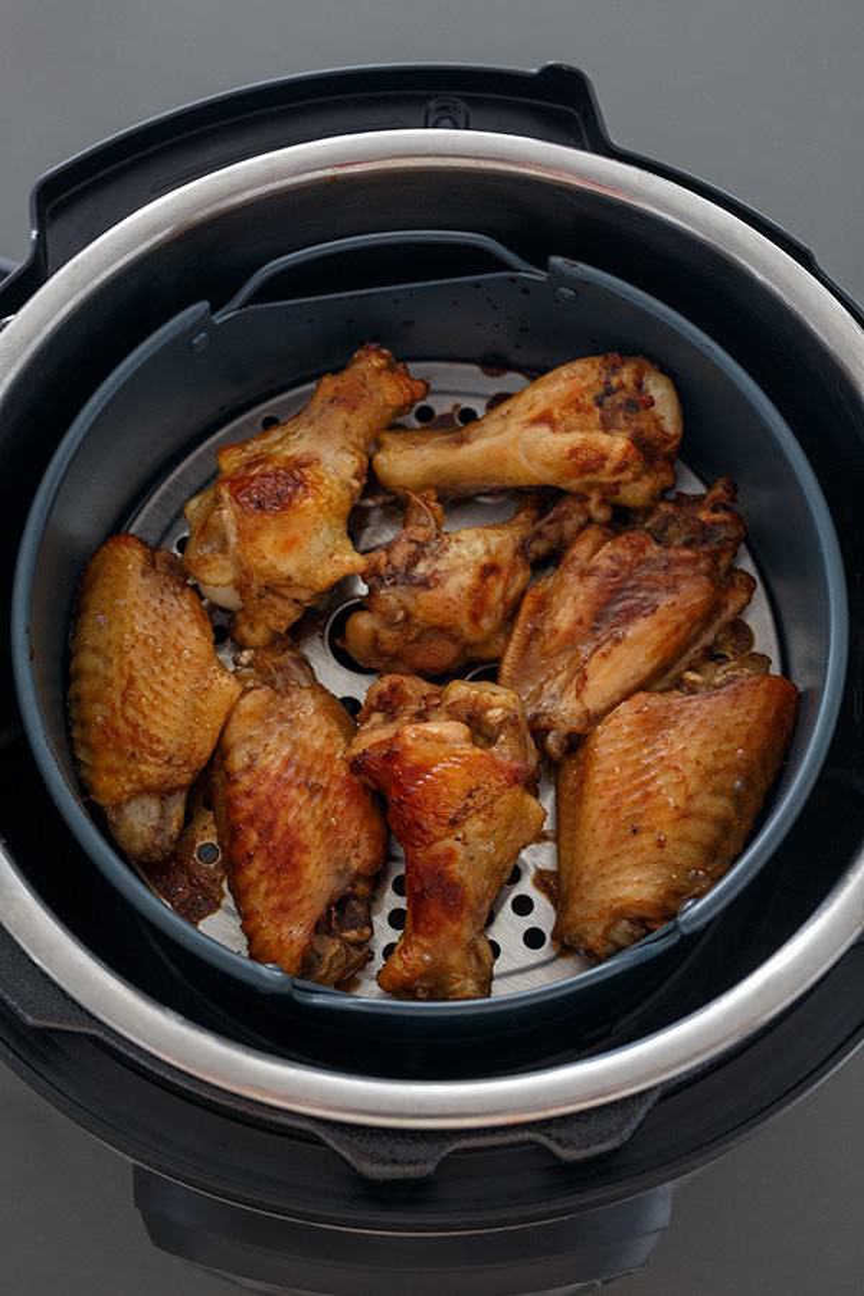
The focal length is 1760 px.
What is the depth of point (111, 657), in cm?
41.5
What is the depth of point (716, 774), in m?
0.408
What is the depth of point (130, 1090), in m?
0.372
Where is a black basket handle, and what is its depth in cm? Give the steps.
Location: (383, 246)
Edges: (222, 307), (533, 267)
Size in pixels = √((533 − 222)² + (307 − 267)²) = 314 px
Physical size ≈ 7.5 cm
Distance from the camera = focal length × physical size / size in pixels = 1760 × 7.5 / 314 = 42.0 cm
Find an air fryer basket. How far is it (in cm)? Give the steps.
Location: (462, 375)
Edges: (151, 334), (779, 841)
Size in pixels = √((779 − 151)² + (841 − 334)²) = 807 px
Physical size ≈ 19.9 cm
Distance from the camera = focal length × physical size / size in pixels = 1760 × 19.9 / 807 = 43.4 cm
